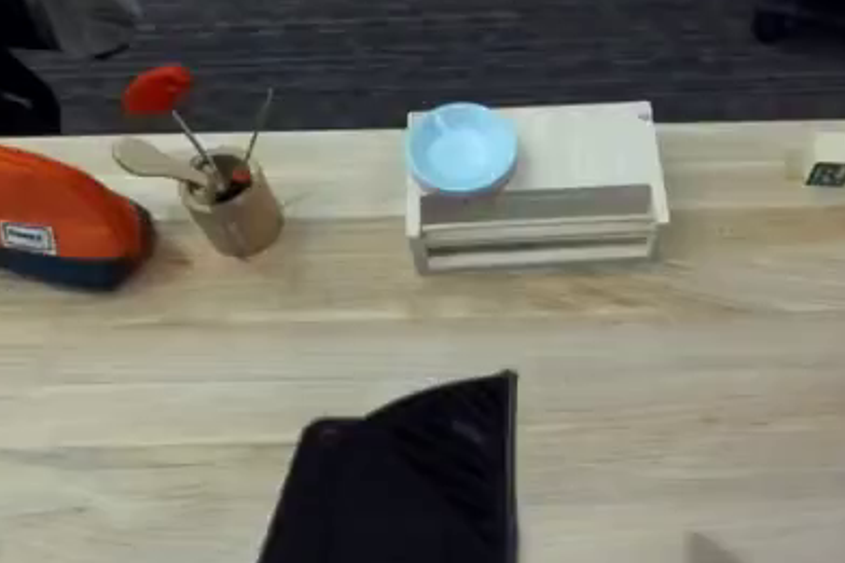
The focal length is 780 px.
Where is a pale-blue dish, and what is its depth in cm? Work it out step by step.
Location: (462, 147)
Opposite edges: (408, 153), (516, 143)
Span in pixels = √((516 − 408)² + (153 − 143)²) = 108 px
Physical span ≈ 7.7 cm
Depth = focal length × physical span / span in pixels = 780 × 7.7 / 108 = 55.6 cm
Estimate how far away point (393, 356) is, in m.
0.565
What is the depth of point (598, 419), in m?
0.541
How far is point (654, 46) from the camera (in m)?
1.897
